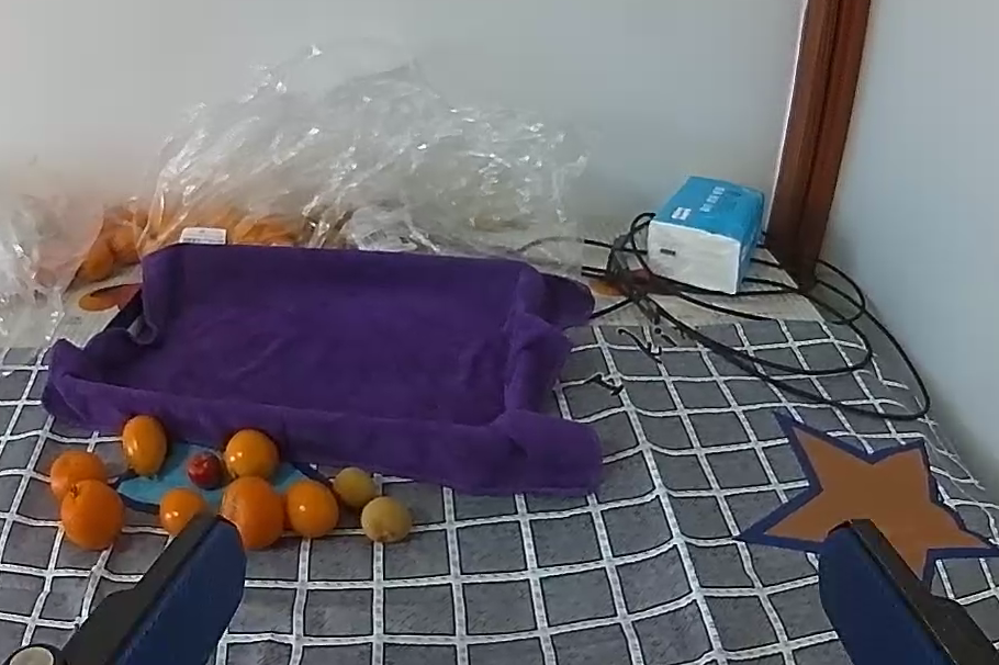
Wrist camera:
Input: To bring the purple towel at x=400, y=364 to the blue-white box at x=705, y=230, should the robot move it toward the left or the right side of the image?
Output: right
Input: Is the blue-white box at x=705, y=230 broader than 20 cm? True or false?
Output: false
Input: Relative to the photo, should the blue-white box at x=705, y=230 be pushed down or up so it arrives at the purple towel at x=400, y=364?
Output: down
